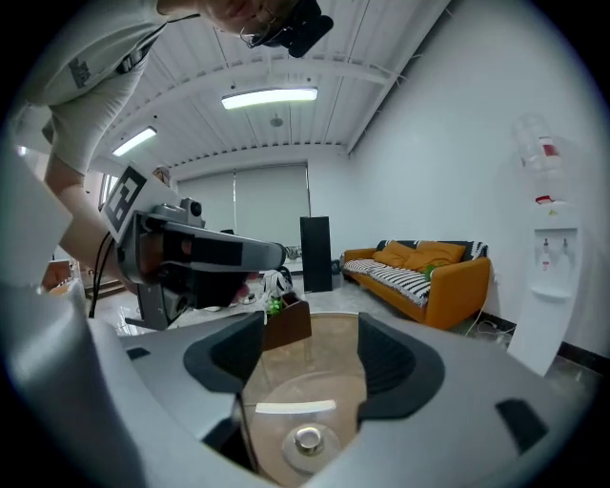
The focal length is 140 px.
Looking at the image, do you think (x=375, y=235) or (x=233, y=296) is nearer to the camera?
(x=233, y=296)

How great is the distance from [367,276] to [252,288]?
1912 millimetres

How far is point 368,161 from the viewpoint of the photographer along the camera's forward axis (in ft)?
8.189

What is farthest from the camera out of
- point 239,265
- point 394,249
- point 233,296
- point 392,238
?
point 392,238

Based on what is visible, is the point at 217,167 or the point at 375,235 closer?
the point at 375,235

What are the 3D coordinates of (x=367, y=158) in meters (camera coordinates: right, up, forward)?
(1.191, 1.689, 2.507)

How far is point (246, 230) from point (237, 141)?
81.91 inches

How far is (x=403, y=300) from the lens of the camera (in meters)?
0.915

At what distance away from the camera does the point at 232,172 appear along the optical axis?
3.268 metres

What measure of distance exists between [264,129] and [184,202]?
327.5 centimetres

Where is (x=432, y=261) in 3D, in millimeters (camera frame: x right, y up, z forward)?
(1104, -163, 1036)

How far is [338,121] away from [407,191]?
1.967 metres

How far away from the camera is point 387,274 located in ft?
4.289

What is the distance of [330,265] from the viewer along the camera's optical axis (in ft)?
6.848

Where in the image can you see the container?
[307,440]

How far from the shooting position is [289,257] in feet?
10.569

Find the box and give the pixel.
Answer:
(287,322)

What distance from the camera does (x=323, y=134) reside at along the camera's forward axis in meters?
2.731

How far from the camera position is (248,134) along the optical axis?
2.484 meters
